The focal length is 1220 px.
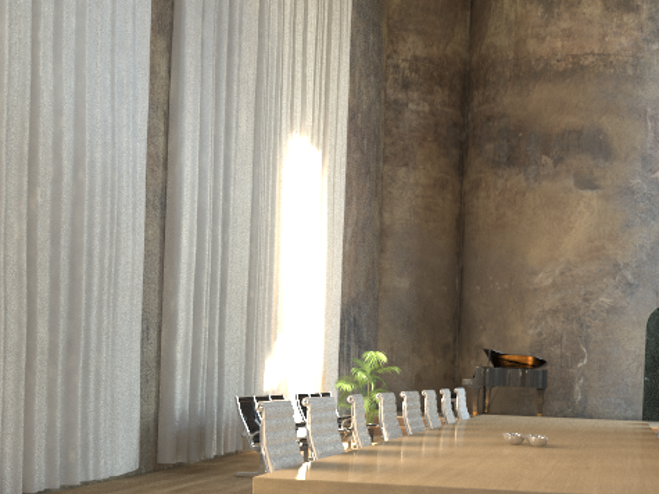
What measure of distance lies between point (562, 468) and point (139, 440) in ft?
26.1

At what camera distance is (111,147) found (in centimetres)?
1152

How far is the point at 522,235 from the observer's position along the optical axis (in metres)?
24.0

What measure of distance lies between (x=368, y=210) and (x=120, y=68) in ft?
39.5

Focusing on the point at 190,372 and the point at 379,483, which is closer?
the point at 379,483

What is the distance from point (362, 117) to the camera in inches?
900

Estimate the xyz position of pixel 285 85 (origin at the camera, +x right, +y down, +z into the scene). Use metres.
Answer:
(-0.58, -2.16, 17.21)

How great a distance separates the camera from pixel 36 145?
10114 mm

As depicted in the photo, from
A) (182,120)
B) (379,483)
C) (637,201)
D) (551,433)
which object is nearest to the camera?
(379,483)

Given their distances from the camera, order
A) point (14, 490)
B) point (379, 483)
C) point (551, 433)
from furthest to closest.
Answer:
point (14, 490) > point (551, 433) > point (379, 483)

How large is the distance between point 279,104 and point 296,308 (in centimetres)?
293

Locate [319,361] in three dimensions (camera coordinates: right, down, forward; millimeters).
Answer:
(-153, 1777, 19026)

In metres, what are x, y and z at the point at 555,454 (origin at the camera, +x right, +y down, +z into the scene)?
(1.16, 1.06, 6.15)

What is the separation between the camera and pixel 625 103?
23.7 m

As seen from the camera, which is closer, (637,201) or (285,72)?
(285,72)

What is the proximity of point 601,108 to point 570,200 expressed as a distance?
184cm

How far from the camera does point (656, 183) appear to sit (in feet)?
78.0

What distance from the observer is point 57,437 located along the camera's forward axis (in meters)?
10.3

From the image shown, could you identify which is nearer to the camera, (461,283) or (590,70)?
(590,70)

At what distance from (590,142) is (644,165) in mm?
1165

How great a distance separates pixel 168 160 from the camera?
13.4 meters

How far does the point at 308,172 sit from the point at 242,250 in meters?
3.43

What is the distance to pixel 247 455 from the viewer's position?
51.0ft
